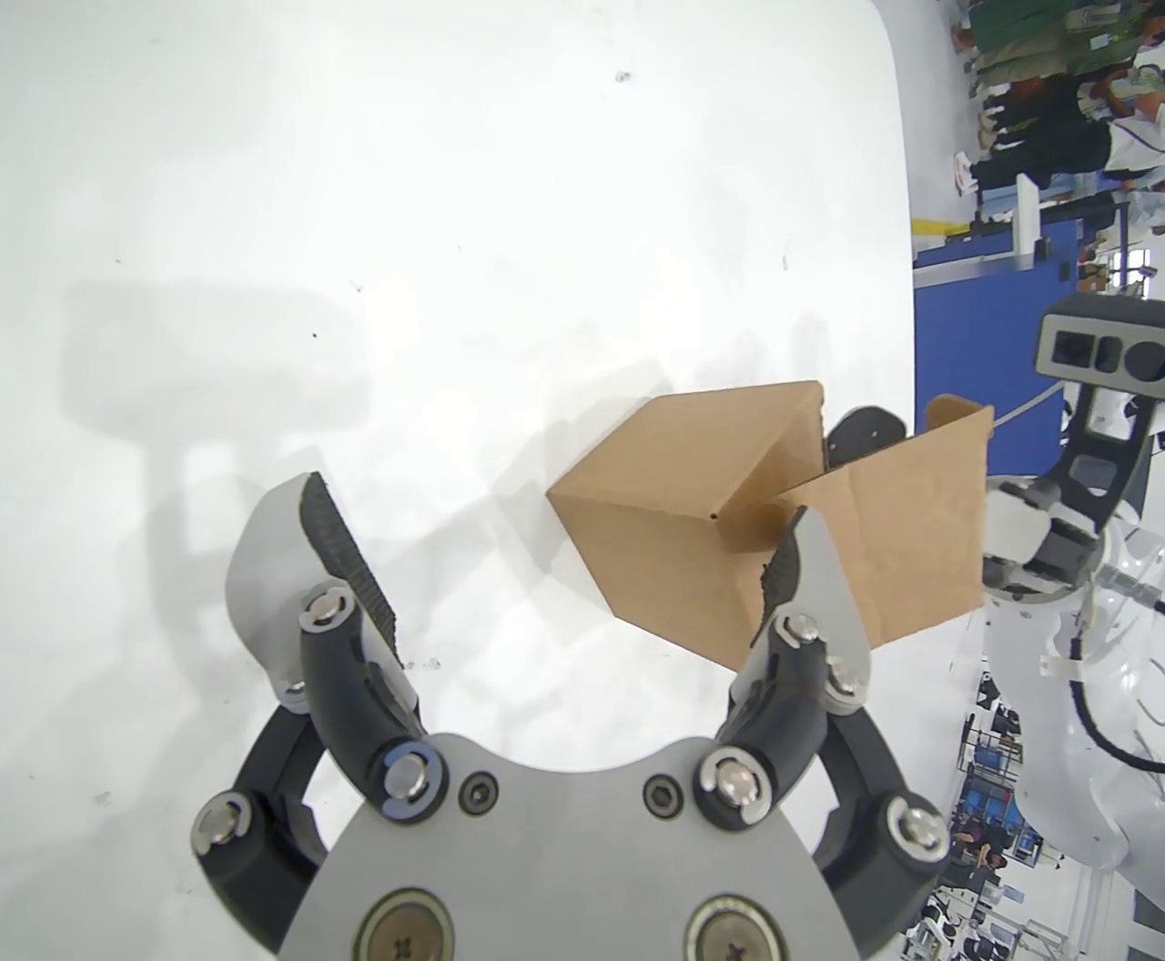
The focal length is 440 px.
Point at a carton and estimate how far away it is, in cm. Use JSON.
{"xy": [674, 520], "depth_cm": 13.1}
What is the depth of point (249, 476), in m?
0.119
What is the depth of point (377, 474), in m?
0.141
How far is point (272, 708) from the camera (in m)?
0.128
